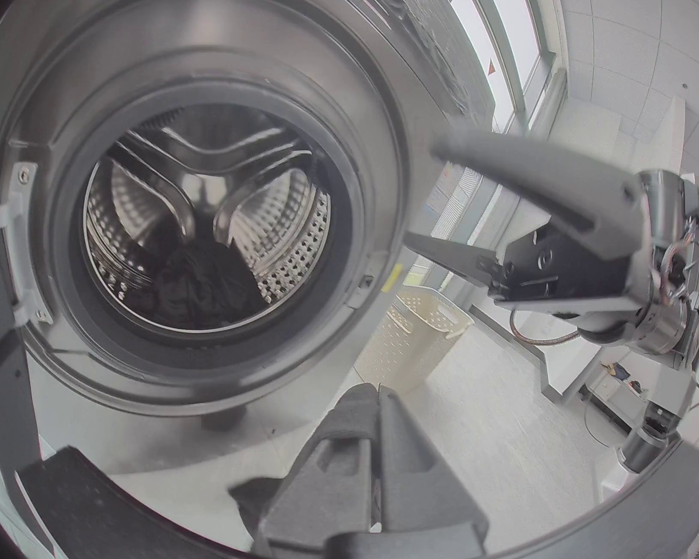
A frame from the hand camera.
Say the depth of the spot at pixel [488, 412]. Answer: about 34.2 inches
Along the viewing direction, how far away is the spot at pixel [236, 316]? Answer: about 14.5 inches
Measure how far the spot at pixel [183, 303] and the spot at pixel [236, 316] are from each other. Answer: about 3.6 inches
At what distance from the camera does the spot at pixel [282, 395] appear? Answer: about 14.6 inches
